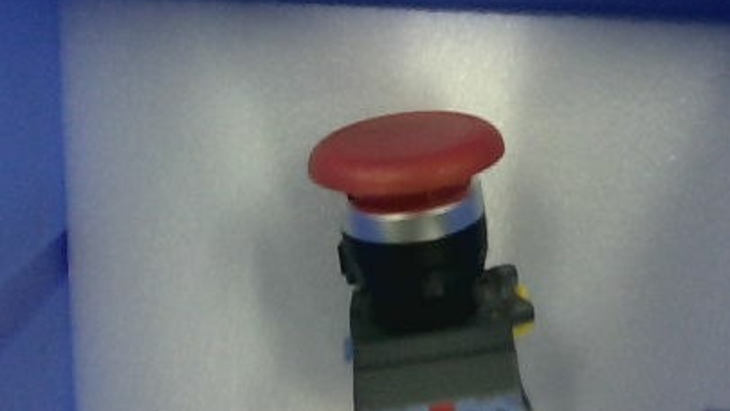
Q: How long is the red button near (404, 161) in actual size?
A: around 39 mm
